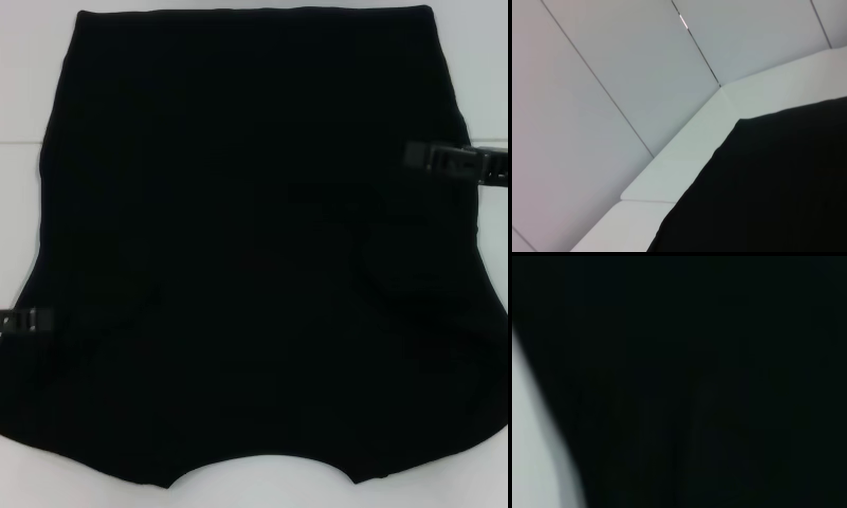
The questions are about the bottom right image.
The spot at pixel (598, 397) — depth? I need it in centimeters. 29.4
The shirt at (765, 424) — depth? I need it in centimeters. 35.1
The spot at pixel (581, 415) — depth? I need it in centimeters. 28.6
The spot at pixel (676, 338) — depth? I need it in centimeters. 35.5
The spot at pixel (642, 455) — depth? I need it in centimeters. 28.5
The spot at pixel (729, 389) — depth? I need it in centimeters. 35.2
